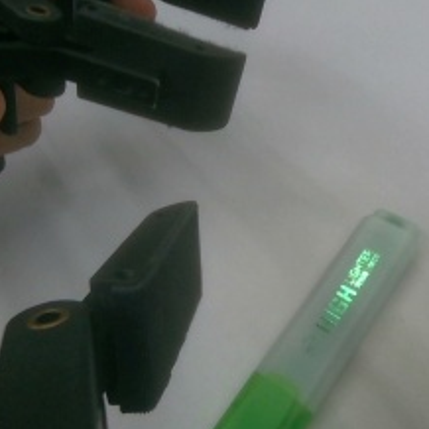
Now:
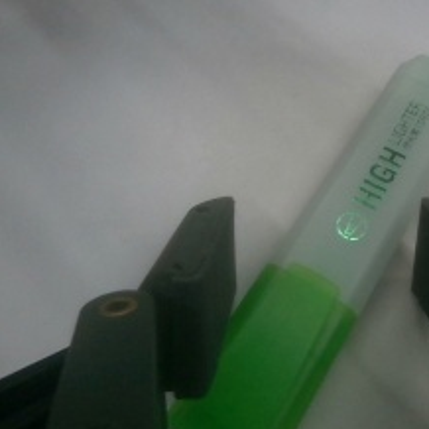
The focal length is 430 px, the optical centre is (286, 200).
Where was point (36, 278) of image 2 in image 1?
hidden
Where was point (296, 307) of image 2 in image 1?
[268, 404]
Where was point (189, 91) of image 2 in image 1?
[218, 234]
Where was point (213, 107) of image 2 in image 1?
[233, 247]
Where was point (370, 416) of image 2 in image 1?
out of view
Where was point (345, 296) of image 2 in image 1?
[303, 397]
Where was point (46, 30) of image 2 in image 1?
[126, 188]
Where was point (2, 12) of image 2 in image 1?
[99, 175]
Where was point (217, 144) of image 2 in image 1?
[234, 276]
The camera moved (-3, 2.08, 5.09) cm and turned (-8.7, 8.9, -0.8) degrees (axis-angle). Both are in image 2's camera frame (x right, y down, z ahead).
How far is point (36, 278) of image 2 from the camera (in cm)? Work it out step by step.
Same point in image 1: hidden, so can't triangulate
Estimated depth ≈ 10.8 cm
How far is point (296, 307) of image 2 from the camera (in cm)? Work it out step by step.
Same point in image 1: (268, 404)
Lens distortion: small
Without the rotation = (268, 404) rotated by (8.7, -8.9, 0.8) degrees = (201, 331)
Disparity in x = 201 − 296 = -95 px
Pixels from centre = 201 − 286 = -85 px
Depth = (focal length × move right − pixels from centre × move ahead) / disparity = (430 × (-3) − (-85) × 5.09) / (-95) = (-1290 − (-432.65)) / (-95) = -857.35 / (-95) = 9.0 cm
